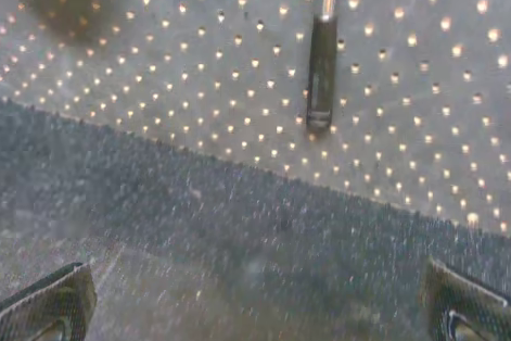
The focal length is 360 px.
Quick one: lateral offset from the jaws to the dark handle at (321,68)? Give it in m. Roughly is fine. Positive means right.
0.04
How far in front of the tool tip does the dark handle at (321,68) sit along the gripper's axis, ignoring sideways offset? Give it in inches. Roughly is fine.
6
